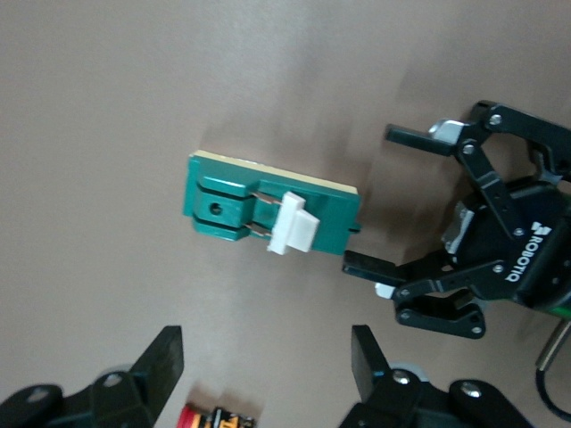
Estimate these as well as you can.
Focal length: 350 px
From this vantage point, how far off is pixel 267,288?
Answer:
Roughly 29.1 cm.
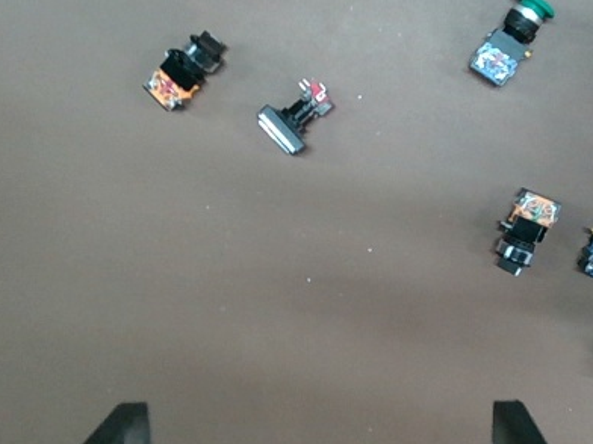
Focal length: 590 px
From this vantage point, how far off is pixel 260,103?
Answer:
Roughly 55.2 cm.
